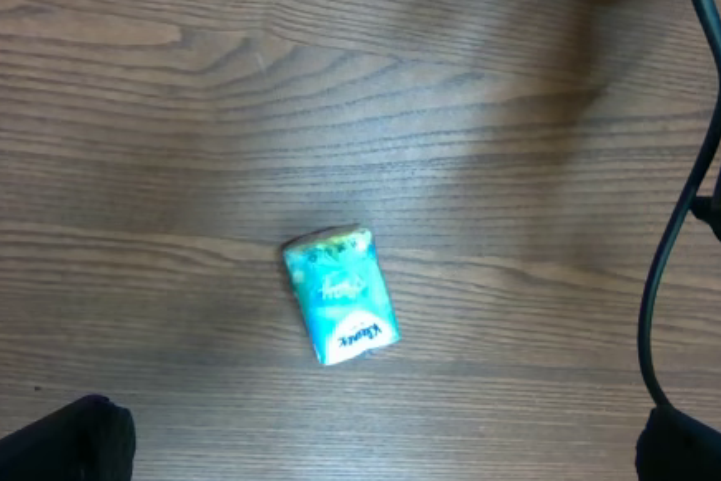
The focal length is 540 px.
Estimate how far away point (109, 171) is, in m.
0.311
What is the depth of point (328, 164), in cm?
33.3
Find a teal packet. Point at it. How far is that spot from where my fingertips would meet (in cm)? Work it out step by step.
Where the fingertips would meet: at (376, 430), depth ≈ 9.5 cm
Teal packet: at (333, 263), depth ≈ 31.0 cm
Forward = object depth − fingertip depth = 31.0 − 9.5 = 21.5 cm
Right of the fingertips ≈ -2.7 cm
Down from the fingertips ≈ -2.0 cm
Distance = √(forward² + right² + down²) = √(21.5² + (-2.7)² + (-2.0)²) = 21.8 cm
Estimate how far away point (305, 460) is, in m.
0.350
